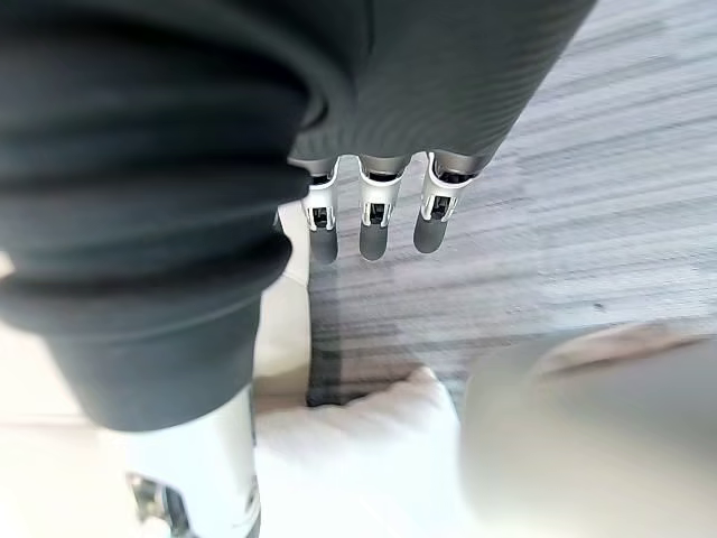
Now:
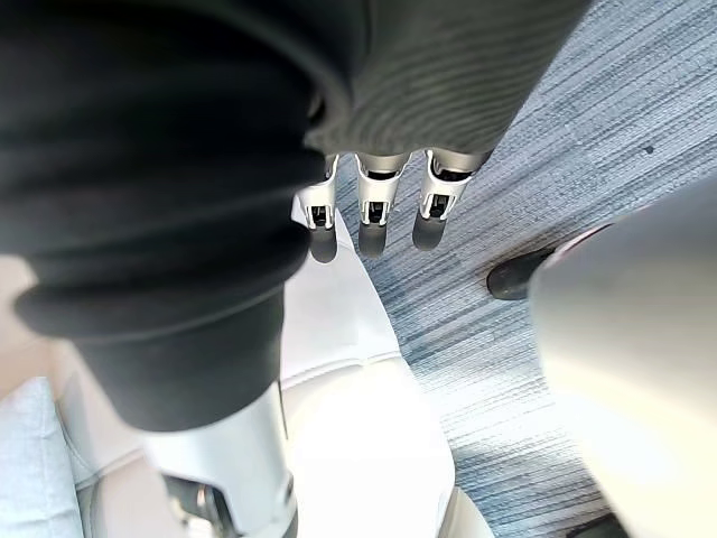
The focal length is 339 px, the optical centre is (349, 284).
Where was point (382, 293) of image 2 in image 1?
[320, 329]
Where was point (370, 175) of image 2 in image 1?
on the gripper
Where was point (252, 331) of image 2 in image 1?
on the gripper
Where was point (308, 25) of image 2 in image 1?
on the gripper
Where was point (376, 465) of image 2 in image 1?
hidden
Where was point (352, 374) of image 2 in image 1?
hidden
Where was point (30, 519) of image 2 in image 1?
out of view
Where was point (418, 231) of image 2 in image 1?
on the gripper
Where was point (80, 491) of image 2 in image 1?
out of view
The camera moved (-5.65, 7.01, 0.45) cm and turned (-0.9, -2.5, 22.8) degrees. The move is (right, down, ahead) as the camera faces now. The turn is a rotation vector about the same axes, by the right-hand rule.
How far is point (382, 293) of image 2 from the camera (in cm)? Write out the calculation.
Match in image 1: (320, 329)
Lens distortion: small
Without the rotation = (320, 329) rotated by (0.9, 2.5, -22.8) degrees = (353, 328)
Parallax in y = 328 - 293 = 35 px
Pixels from centre = 328 - 284 = 44 px
Depth = (focal length × move down - pixels from centre × move ahead) / parallax = (339 × 7.01 - 44 × 0.45) / 35 = (2376.39 - 19.8) / 35 = 2356.59 / 35 = 67.3 cm
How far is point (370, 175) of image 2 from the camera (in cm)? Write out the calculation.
Match in image 1: it moves with the camera, so can't triangulate
Estimated depth ≈ 13.4 cm
